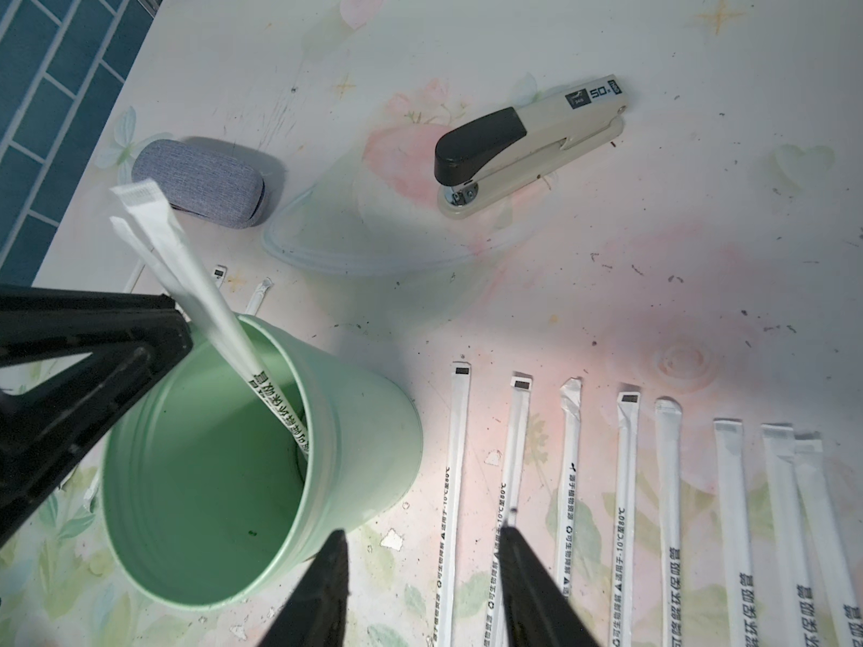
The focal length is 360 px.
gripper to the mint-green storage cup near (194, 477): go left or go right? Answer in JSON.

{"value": "left"}

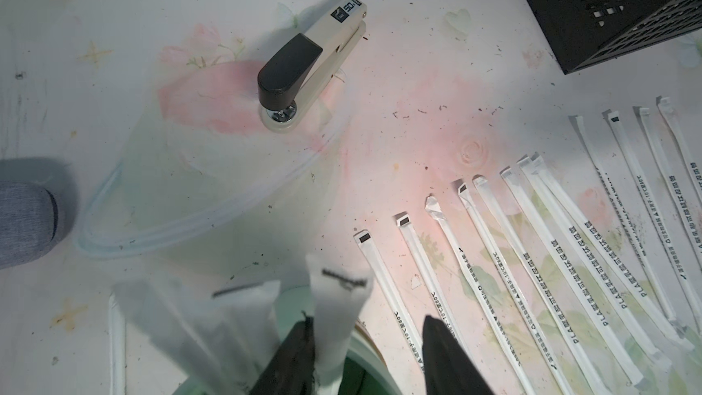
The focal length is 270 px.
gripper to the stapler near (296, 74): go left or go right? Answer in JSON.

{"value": "left"}

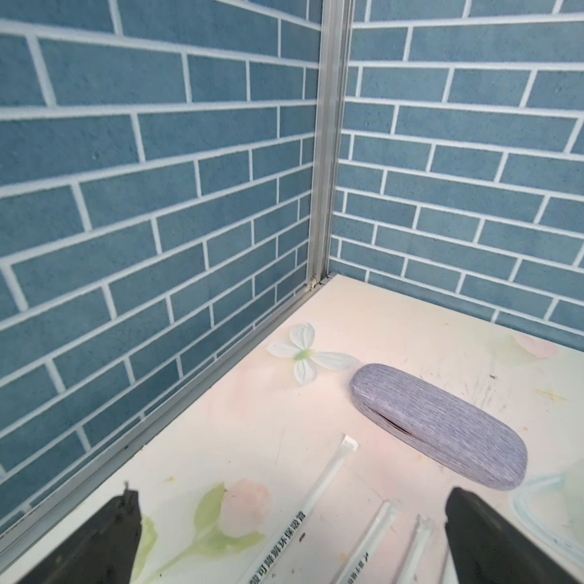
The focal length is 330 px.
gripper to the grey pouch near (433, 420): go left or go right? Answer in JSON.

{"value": "right"}

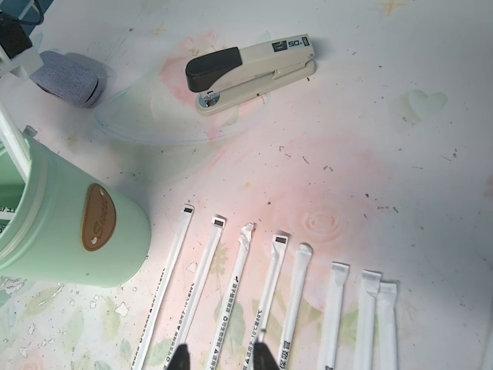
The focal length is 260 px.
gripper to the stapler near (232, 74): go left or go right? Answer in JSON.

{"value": "right"}

